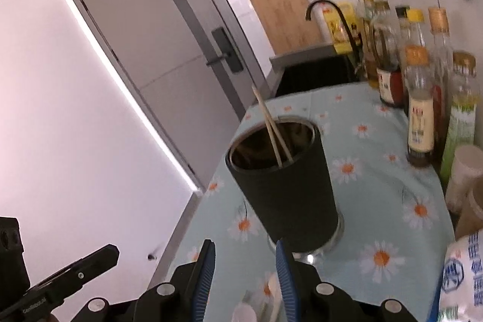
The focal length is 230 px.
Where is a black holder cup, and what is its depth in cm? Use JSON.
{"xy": [291, 199], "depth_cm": 23.6}
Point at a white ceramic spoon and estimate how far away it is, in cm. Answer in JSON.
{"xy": [245, 318], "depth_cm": 26.1}
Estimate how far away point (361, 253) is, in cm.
27.4
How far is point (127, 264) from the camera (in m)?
1.428
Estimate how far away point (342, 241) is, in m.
0.301
